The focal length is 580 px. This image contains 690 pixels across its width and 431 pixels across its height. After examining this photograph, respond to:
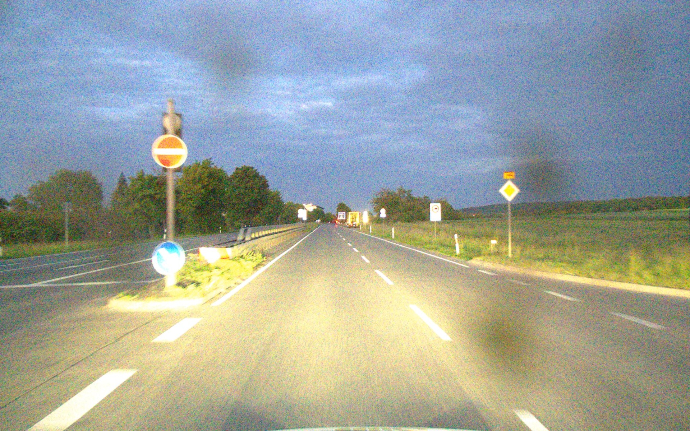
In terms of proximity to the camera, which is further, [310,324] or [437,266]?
[437,266]

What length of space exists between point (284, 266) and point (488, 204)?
27.5ft

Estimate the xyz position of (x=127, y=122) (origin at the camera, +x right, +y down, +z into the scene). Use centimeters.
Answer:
(-417, -160, 1085)

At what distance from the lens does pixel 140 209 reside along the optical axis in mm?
58843

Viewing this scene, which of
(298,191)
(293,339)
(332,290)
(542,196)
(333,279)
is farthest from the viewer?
(298,191)

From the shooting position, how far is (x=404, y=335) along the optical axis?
25.3ft

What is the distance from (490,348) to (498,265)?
13.8m

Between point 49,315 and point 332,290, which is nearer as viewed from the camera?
point 49,315

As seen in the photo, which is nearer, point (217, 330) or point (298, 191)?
point (217, 330)

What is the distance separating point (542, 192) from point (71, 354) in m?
18.8

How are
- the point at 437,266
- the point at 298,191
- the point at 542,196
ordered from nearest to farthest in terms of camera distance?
the point at 437,266
the point at 542,196
the point at 298,191

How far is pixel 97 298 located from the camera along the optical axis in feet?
35.4

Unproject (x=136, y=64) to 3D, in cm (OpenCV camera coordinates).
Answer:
(-393, -257, 1064)

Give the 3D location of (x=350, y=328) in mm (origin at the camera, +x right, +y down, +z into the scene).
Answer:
(3, 1554, 8101)

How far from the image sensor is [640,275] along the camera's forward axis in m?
14.6

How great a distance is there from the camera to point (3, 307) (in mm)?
10116

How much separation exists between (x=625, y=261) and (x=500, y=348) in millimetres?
11162

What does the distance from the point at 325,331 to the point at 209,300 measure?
11.2 feet

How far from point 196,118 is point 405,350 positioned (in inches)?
249

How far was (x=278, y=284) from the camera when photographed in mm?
13480

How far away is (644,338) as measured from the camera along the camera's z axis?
784 centimetres

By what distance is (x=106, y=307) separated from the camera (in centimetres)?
954

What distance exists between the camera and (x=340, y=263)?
20.7m
